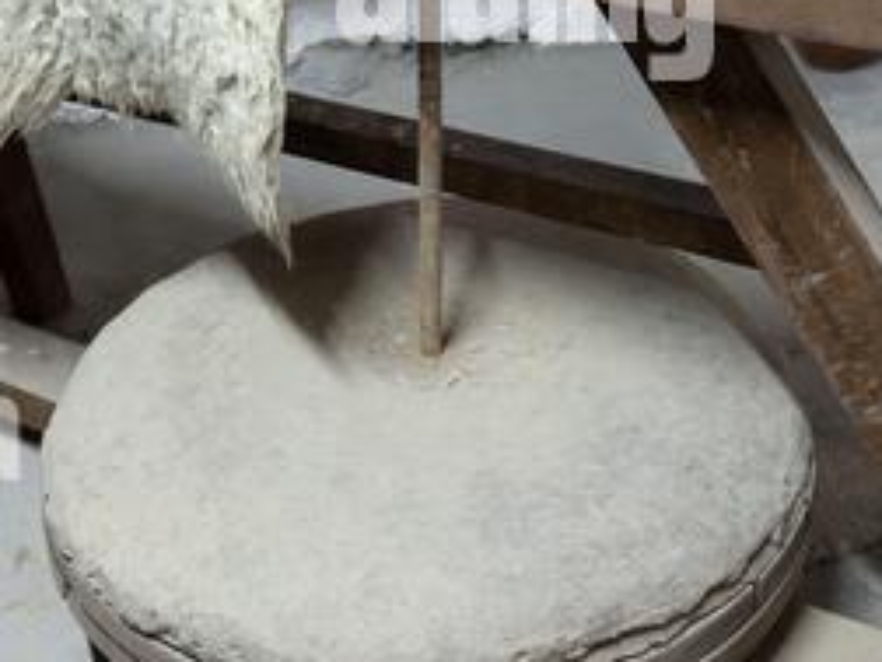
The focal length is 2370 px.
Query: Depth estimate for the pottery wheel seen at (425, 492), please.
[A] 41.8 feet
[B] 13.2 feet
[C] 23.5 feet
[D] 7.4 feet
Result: D
